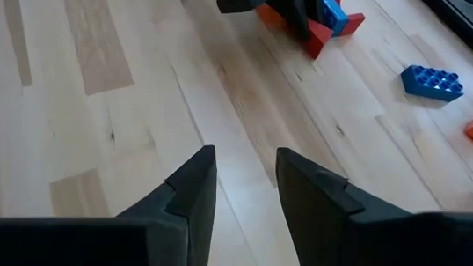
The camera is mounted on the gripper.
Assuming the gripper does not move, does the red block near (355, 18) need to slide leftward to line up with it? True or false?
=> true
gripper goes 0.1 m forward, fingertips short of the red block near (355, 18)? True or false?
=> true
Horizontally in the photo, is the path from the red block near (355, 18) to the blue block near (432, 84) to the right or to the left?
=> right
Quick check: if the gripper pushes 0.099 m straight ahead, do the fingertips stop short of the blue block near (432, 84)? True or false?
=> true
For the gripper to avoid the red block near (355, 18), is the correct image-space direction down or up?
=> down
